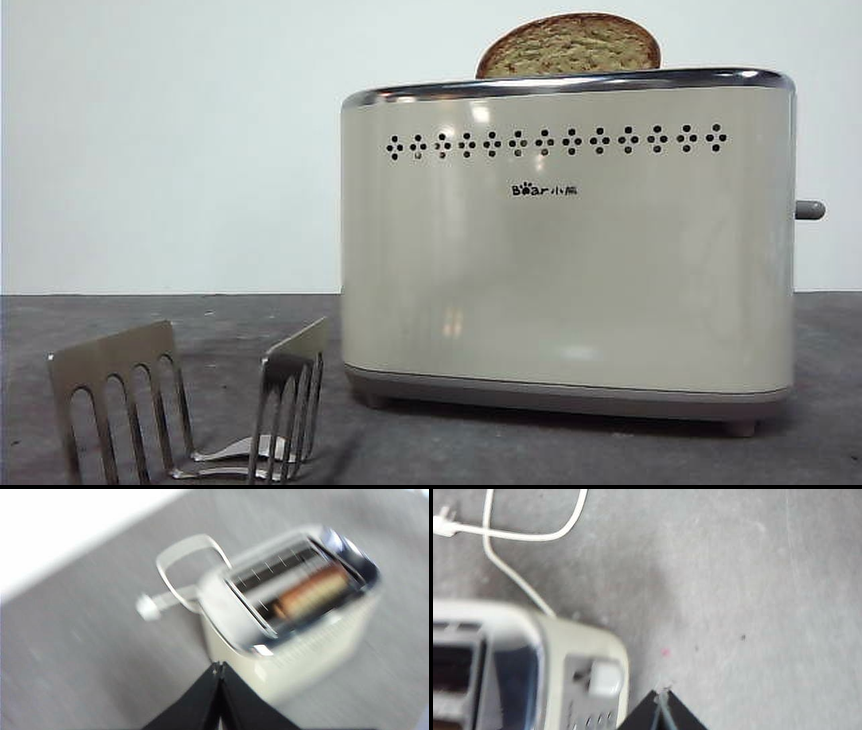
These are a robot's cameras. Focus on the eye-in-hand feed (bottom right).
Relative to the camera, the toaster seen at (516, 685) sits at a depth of 25 cm.
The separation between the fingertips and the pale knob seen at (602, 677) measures 18 cm.
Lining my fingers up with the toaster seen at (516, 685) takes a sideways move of 10 cm to the left.
